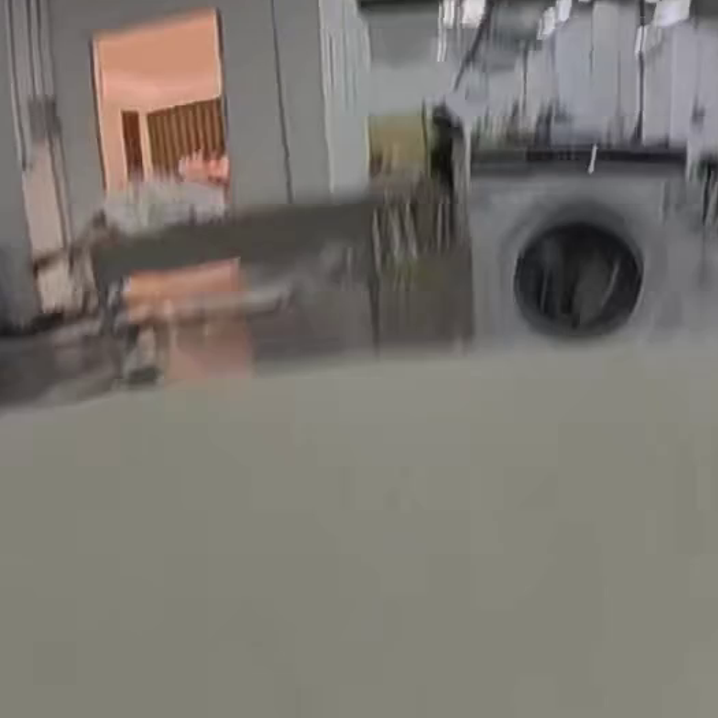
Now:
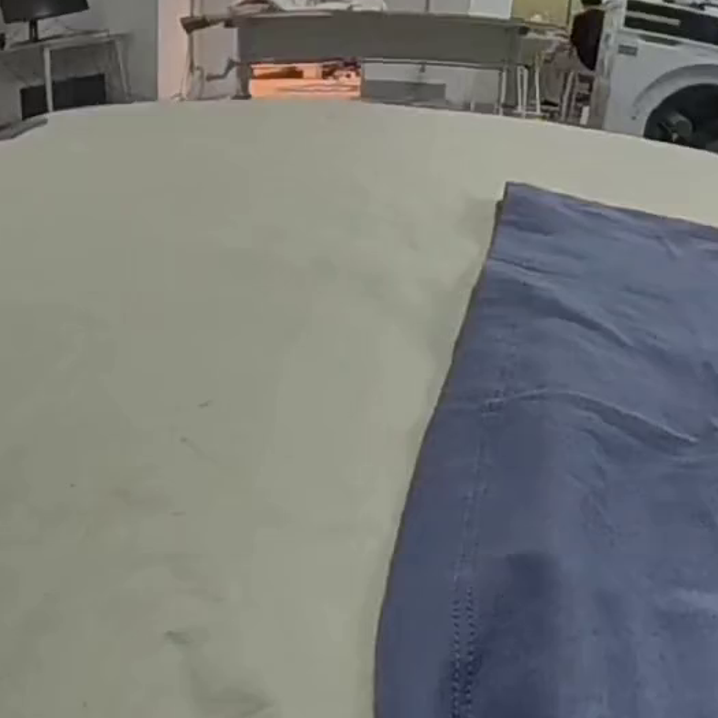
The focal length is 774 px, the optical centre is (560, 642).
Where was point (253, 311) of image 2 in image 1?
out of view
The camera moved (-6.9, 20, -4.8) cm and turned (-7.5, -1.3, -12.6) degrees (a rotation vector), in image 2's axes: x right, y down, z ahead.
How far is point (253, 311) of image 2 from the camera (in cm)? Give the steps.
Match in image 1: out of view, so can't triangulate
Depth by eye: about 25.8 cm
